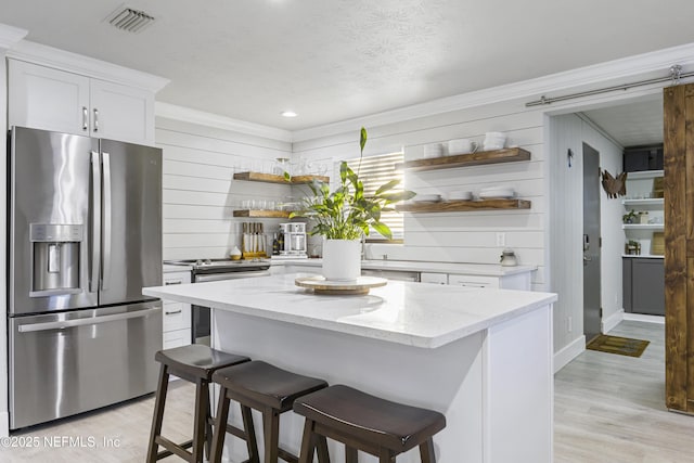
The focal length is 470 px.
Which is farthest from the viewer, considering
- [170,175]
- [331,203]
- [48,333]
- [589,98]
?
[170,175]

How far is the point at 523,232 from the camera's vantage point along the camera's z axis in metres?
3.93

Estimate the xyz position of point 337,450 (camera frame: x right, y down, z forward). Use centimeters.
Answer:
(-4, 93, 199)

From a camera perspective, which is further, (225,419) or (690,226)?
(690,226)

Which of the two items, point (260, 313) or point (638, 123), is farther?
point (638, 123)

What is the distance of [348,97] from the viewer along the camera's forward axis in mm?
4199

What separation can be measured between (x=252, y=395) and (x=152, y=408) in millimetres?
2017

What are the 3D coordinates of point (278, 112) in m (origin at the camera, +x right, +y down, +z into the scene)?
(-0.69, -1.19, 4.71)

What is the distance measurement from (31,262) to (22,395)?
81 cm

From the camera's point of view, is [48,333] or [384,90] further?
[384,90]

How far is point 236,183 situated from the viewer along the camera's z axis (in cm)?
514

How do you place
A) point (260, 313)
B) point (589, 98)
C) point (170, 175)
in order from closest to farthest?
point (260, 313) < point (589, 98) < point (170, 175)

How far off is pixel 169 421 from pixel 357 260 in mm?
1836

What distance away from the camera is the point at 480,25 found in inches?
108

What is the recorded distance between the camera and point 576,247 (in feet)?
15.4

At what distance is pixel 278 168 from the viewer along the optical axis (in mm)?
5352

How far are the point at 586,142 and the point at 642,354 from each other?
7.31 feet

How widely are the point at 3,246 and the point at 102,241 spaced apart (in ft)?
1.81

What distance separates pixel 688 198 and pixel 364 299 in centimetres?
246

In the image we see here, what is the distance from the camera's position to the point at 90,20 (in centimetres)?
270

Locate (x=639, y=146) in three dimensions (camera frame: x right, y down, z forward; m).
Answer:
(4.11, -1.19, 6.64)

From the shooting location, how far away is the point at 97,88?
11.2ft

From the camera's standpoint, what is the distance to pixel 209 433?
234cm
